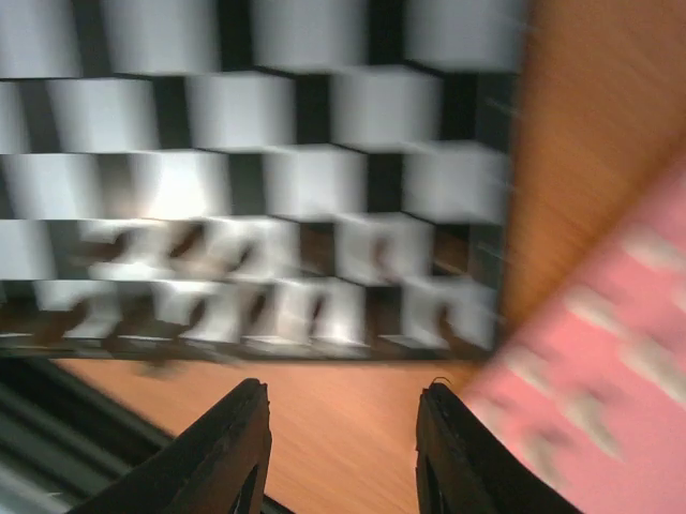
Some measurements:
distance from camera to the spot at [97, 213] ... 20 centimetres.
Euclidean the spot at [97, 213]–the spot at [548, 338] ... 24 centimetres.
the spot at [541, 278] to the spot at [339, 106] dist ... 13 centimetres.
the spot at [541, 278] camera range ... 21 centimetres.
far object the spot at [548, 338] vs the spot at [155, 69] ... The spot at [548, 338].
the spot at [40, 88] depth value ... 18 centimetres.
farther-by the spot at [515, 433] vs the spot at [339, 106] ... 6 centimetres.
